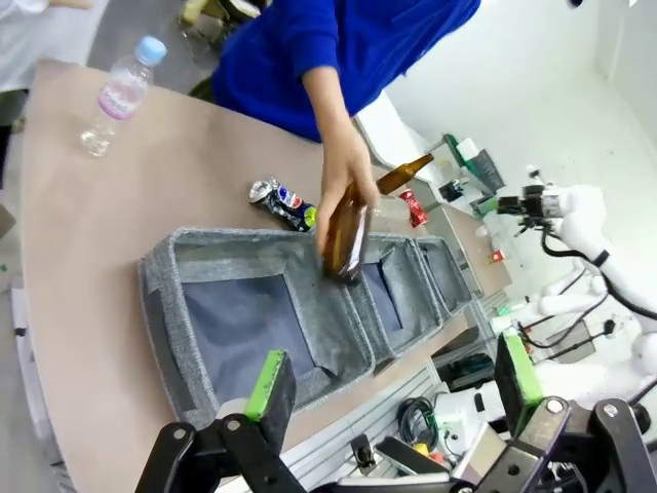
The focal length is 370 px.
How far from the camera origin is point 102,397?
0.299m

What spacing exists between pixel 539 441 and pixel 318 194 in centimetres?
76.1

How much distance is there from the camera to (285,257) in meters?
0.579

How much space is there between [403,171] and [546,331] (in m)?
1.912

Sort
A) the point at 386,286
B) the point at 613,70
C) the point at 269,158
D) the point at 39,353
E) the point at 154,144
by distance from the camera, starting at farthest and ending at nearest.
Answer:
the point at 613,70 > the point at 386,286 > the point at 269,158 > the point at 154,144 > the point at 39,353

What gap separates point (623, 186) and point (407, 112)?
6.525 ft

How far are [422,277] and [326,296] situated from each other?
0.328 m

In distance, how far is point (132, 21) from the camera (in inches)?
66.58

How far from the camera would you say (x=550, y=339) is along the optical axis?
219.0cm

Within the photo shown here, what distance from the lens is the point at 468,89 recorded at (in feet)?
9.067

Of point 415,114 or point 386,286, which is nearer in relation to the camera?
point 386,286

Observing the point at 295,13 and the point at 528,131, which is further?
the point at 528,131

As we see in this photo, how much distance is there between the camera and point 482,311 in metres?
1.883

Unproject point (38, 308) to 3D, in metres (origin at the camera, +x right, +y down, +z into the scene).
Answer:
(-0.285, 0.055, 0.284)

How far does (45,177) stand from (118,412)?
0.911 ft

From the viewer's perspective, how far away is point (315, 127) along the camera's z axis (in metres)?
0.858

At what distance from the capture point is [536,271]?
2837 millimetres

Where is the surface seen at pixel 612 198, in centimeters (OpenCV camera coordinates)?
(236.0, -44.5, 244.0)

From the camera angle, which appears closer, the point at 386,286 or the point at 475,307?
the point at 386,286

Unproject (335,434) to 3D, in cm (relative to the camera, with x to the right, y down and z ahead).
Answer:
(1.3, 37.9, 71.0)

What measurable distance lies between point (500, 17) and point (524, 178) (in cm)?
137.9

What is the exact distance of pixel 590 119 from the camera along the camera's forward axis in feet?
8.300

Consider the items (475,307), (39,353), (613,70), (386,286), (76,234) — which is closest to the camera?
(39,353)
